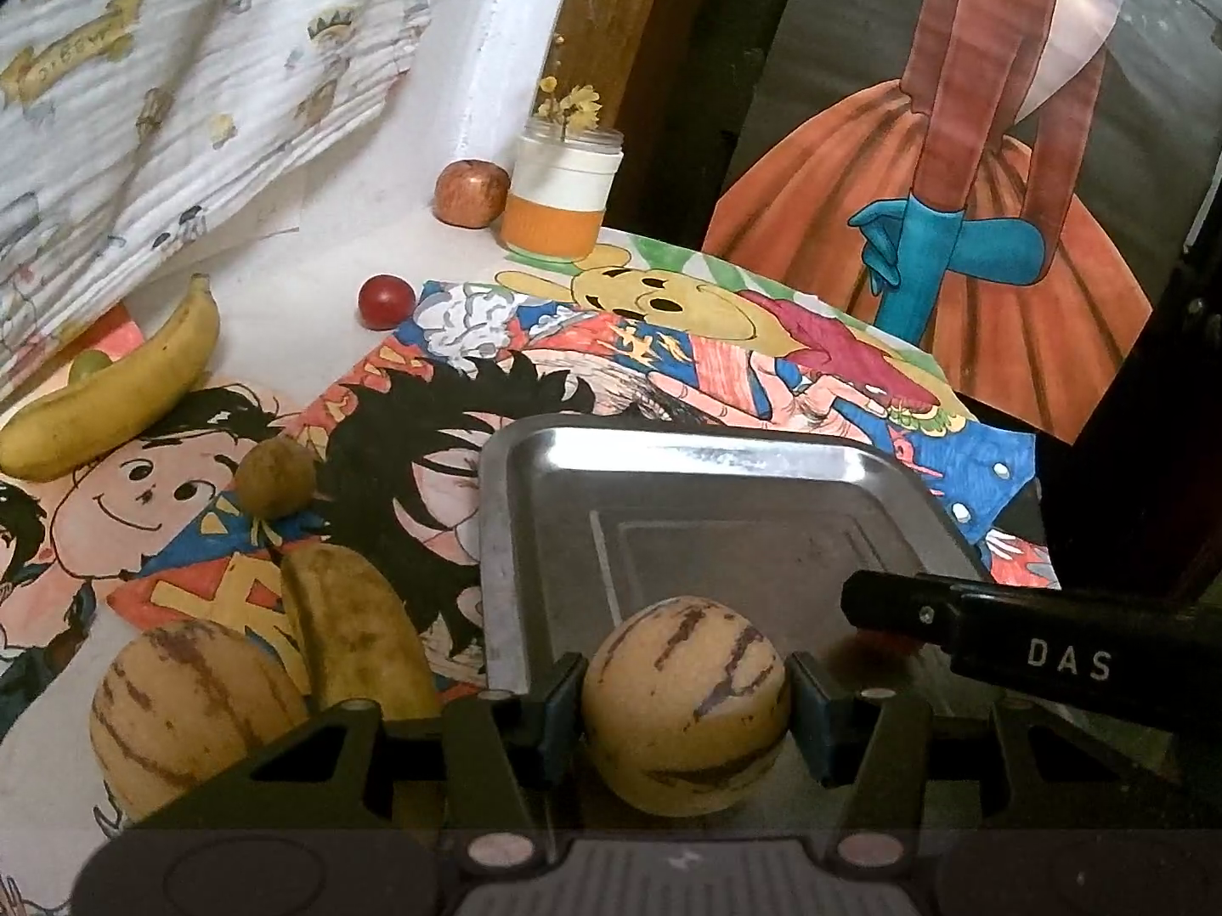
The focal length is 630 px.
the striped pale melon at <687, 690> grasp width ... 4.7 cm
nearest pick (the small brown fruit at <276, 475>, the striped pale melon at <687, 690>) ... the striped pale melon
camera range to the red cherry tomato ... 29.4 cm
